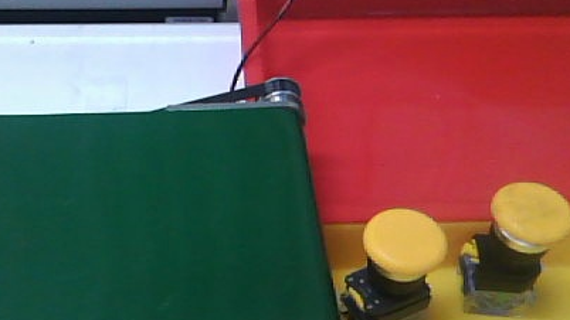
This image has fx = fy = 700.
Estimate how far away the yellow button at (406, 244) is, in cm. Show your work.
Real span ≈ 3.6 cm
Edge pixels: (377, 215), (431, 269)
Span in pixels = √((431 − 377)² + (269 − 215)²) = 76 px
Depth = focal length × real span / span in pixels = 700 × 3.6 / 76 = 33.2 cm
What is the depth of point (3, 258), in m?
0.332
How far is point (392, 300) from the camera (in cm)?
34.7
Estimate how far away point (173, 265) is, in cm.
32.8
